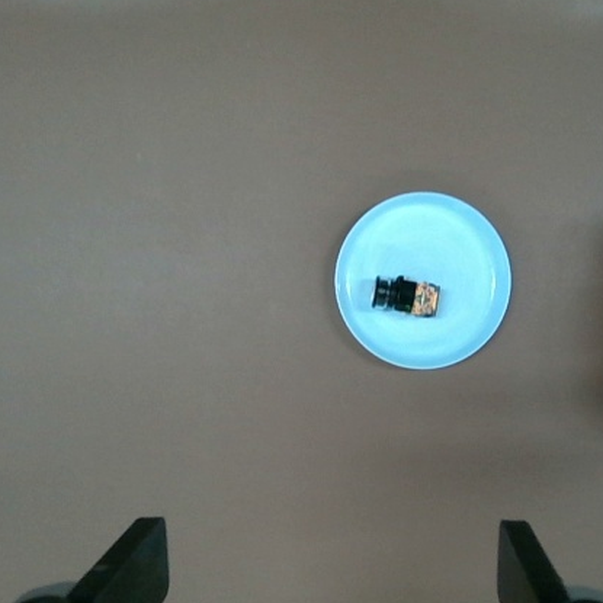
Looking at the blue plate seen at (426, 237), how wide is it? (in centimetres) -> Roughly 18.4 centimetres.
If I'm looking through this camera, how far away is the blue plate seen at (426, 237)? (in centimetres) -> Roughly 60.4 centimetres.
